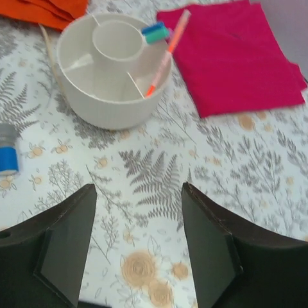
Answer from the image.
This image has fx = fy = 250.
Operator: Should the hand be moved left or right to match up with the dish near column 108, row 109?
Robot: left
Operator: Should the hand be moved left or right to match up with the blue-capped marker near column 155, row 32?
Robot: right
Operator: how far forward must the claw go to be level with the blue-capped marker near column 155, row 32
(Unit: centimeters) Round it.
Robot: 25
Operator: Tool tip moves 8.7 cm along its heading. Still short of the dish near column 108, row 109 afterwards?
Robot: yes
